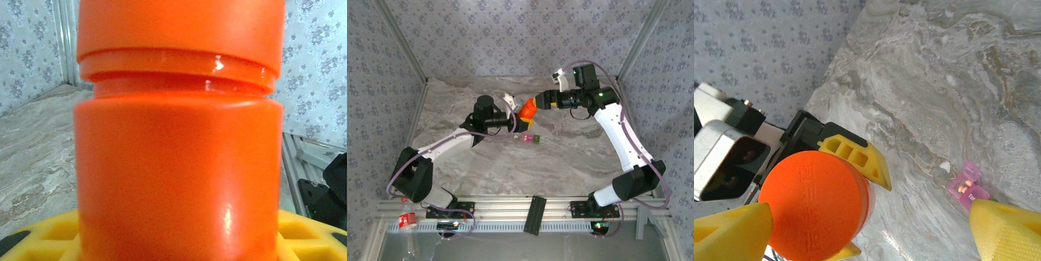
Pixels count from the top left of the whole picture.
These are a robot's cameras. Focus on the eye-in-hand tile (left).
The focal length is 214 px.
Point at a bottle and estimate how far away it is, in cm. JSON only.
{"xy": [179, 163], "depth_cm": 4.5}
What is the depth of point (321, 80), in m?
0.576
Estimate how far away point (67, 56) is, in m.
0.698
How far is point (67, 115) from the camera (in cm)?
56.3
